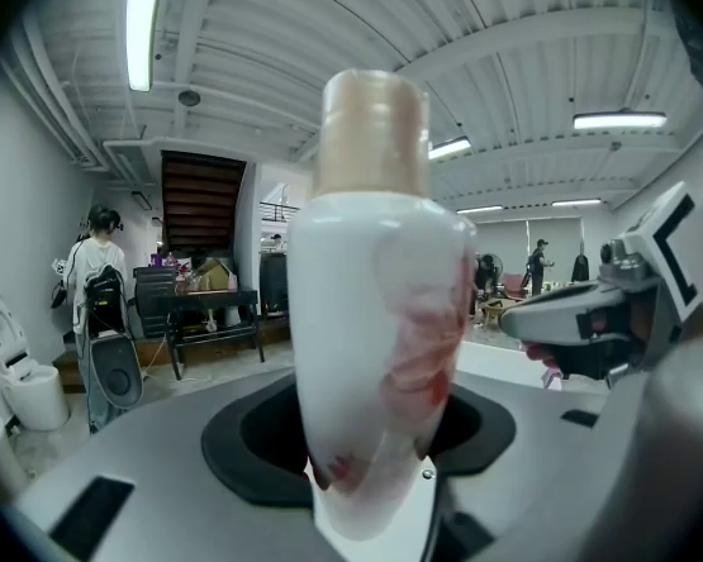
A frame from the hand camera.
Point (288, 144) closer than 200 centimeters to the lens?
no
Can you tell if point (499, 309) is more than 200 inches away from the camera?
no
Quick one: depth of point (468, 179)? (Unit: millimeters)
~3323 millimeters
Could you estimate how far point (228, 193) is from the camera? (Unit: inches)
~110.4 inches
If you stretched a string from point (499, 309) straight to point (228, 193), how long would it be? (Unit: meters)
~4.880 meters
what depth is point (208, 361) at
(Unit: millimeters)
~1919 millimeters
